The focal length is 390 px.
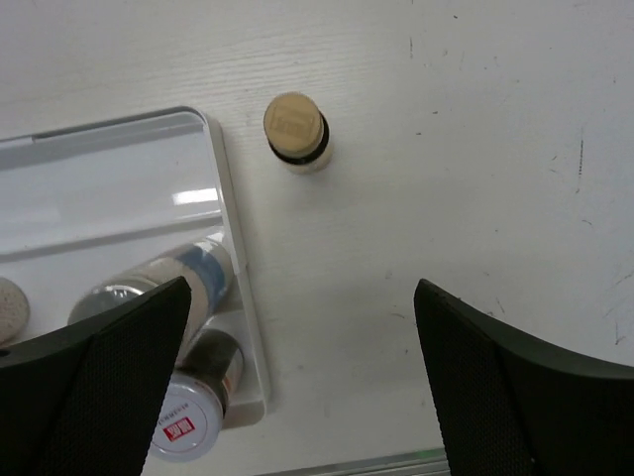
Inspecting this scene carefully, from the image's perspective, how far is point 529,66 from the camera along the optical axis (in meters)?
0.321

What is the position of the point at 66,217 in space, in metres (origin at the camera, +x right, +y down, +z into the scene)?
(-0.219, -0.023, 0.336)

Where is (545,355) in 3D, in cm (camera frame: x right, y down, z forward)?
(4.6, 2.2, 7.7)

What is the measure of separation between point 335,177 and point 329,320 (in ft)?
0.427

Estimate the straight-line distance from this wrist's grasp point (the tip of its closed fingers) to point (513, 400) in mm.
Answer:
88

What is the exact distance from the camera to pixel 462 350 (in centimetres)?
10.0

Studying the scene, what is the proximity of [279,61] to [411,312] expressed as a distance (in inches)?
9.74

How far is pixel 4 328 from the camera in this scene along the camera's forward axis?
0.324m

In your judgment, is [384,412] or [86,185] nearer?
[86,185]

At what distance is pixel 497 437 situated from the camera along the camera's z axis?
81 mm

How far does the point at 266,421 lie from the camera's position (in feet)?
1.229

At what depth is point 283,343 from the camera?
14.22 inches

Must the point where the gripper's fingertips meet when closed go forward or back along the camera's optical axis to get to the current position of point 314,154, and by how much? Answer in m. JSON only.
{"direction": "forward", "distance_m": 0.077}

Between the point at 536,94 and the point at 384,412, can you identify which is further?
the point at 384,412

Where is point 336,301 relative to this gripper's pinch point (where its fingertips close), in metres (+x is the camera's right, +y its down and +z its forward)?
(0.024, 0.036, 0.205)

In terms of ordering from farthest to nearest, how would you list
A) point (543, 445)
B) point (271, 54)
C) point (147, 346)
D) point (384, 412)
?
1. point (384, 412)
2. point (271, 54)
3. point (147, 346)
4. point (543, 445)

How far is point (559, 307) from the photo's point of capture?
0.354 m

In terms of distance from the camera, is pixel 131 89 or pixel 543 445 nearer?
pixel 543 445

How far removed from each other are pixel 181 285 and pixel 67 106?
28.3 cm

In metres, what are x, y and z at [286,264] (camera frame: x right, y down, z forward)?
(-0.027, 0.018, 0.349)

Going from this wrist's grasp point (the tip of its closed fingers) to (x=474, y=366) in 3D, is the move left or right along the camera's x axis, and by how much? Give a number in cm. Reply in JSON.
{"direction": "right", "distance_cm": 4.4}

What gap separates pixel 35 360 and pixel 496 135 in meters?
0.350

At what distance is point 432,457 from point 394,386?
8.8cm

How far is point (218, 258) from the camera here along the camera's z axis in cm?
31.3

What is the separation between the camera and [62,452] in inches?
3.02

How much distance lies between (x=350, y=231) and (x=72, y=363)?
11.03 inches

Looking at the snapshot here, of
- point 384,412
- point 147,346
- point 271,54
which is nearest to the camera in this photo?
point 147,346
